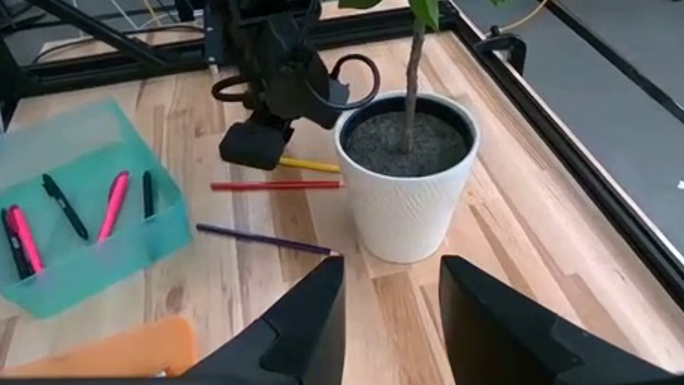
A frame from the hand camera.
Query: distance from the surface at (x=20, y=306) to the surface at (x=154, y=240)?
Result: About 0.151 m, straight-line.
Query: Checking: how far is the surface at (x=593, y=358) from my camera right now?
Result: About 0.062 m.
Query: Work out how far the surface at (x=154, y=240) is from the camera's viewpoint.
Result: Estimated at 0.509 m.
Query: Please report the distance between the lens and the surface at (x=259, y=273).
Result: The camera is 0.513 m from the surface at (x=259, y=273).
